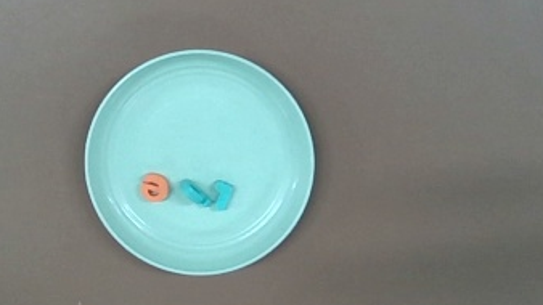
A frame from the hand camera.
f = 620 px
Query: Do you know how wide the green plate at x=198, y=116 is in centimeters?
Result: approximately 19.8 cm
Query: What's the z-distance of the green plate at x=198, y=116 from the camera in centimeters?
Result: approximately 55.1 cm
